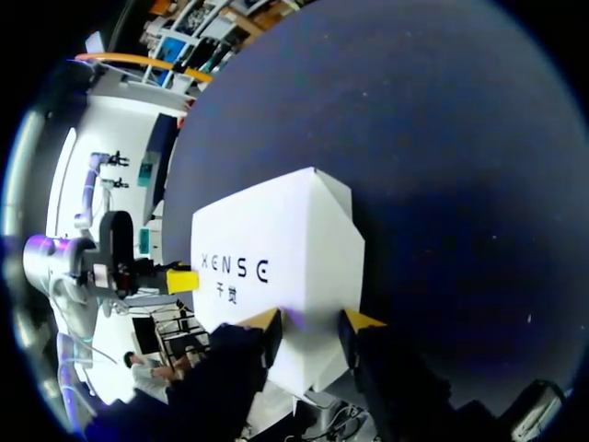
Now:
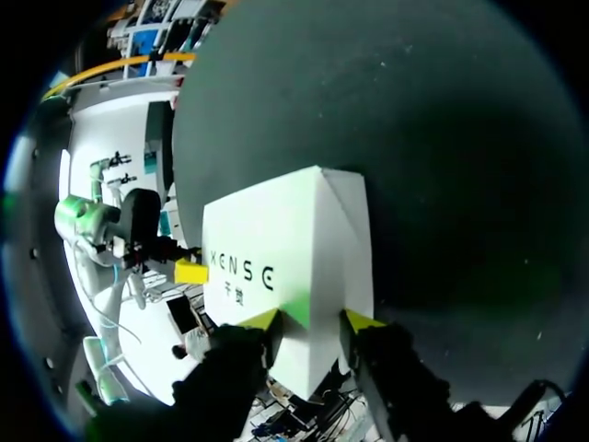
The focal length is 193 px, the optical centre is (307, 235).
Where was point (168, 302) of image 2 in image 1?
[134, 319]
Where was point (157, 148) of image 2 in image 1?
[155, 161]
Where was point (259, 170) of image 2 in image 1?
[253, 175]
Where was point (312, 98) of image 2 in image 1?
[310, 116]
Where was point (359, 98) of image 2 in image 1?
[347, 114]
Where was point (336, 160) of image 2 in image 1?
[322, 161]
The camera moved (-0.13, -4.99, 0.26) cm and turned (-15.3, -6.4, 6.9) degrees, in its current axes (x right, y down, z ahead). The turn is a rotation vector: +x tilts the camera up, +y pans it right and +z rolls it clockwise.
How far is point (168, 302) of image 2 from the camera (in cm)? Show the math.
Match in image 1: (134, 319)
Lens distortion: too large to triangulate
Depth by eye: about 141.7 cm
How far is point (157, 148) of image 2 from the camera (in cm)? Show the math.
Match in image 1: (155, 161)
Lens distortion: too large to triangulate
Depth by eye: about 96.8 cm
